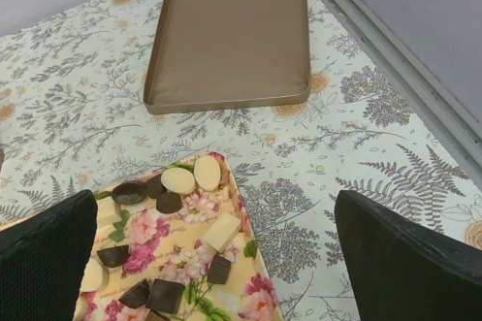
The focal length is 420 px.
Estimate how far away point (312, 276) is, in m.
0.371
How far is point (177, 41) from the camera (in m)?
0.579
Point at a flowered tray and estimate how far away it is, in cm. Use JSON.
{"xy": [228, 319], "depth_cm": 36.3}
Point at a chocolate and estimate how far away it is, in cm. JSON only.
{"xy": [134, 299], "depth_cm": 37.5}
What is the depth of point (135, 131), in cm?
50.9
